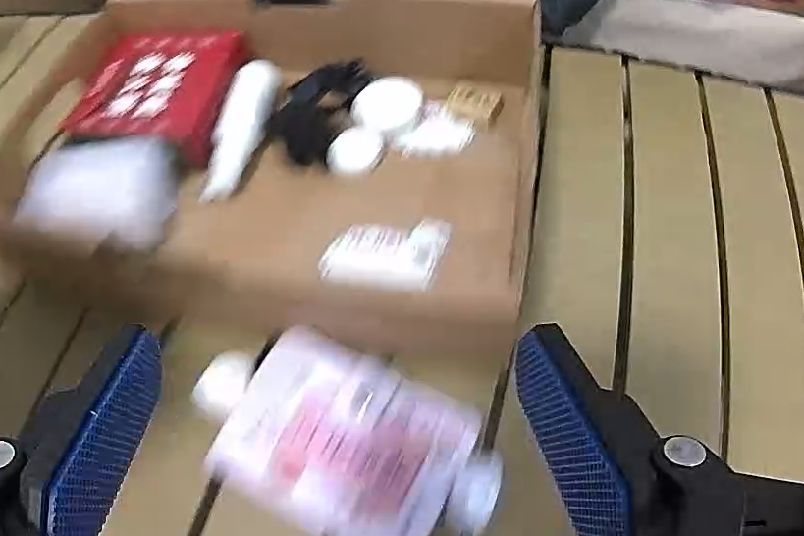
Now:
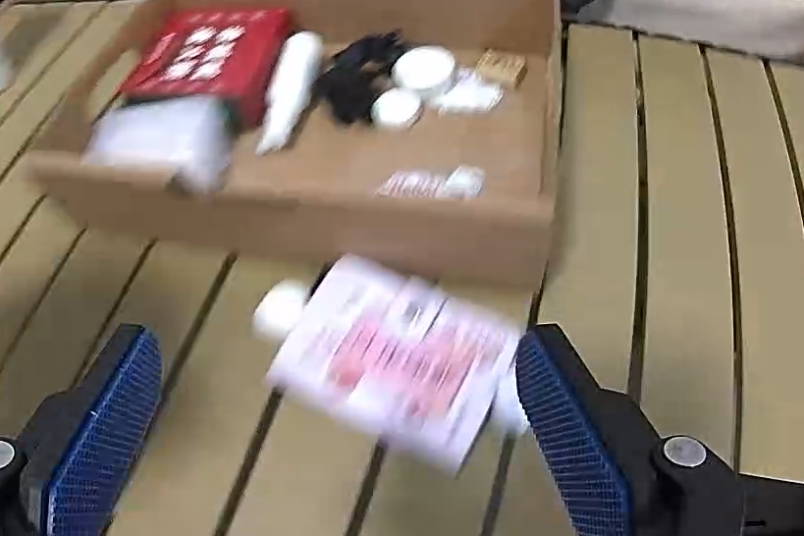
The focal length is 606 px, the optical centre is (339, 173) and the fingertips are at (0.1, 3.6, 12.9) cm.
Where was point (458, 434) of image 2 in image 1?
[410, 532]
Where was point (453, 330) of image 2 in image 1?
[407, 417]
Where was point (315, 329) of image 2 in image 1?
[258, 410]
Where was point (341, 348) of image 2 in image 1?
[284, 434]
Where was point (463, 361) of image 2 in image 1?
[418, 452]
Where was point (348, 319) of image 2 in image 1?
[293, 401]
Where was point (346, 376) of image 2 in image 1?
[289, 466]
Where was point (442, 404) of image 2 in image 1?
[394, 498]
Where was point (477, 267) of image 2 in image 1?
[436, 347]
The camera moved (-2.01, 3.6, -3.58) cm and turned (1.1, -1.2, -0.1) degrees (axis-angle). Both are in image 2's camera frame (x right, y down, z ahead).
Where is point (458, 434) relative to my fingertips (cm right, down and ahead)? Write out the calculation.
Same point in image 1: (410, 532)
Lens distortion: too large to triangulate
Depth ~ 24.9 cm
Right of the camera ~ 5.3 cm
Down from the camera ~ 11.7 cm
Offset = (right, down, depth) - fingertips = (5.3, 11.7, 24.9) - (0.1, 3.6, 12.9) = (5.2, 8.1, 12.0) cm
Between the fingers? no
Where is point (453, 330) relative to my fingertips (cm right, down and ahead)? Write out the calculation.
Same point in image 1: (407, 417)
Lens distortion: too large to triangulate
Depth ~ 28.2 cm
Right of the camera ~ 5.5 cm
Down from the camera ~ 7.6 cm
Offset = (right, down, depth) - fingertips = (5.5, 7.6, 28.2) - (0.1, 3.6, 12.9) = (5.4, 4.0, 15.3) cm
Between the fingers? no
